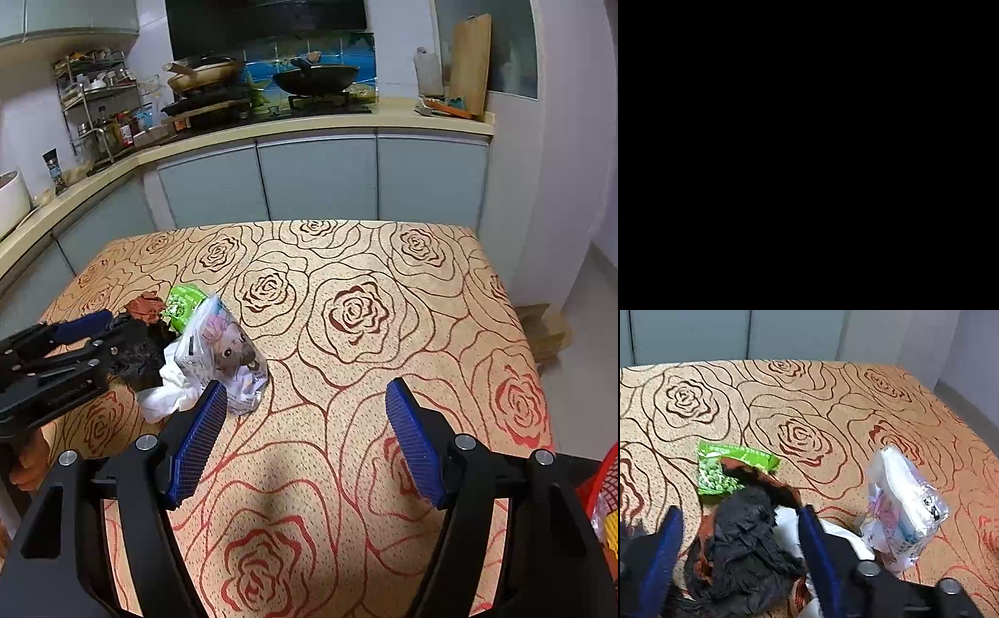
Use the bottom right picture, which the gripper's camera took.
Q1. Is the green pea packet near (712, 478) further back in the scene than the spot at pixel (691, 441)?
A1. no

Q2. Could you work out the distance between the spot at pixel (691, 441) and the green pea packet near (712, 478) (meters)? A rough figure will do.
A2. 0.06 m

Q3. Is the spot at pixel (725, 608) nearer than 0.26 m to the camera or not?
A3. yes

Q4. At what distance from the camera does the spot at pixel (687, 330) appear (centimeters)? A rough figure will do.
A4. 71 cm

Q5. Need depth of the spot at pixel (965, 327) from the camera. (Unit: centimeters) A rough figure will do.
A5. 181 cm

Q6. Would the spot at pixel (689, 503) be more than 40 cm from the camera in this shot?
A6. no

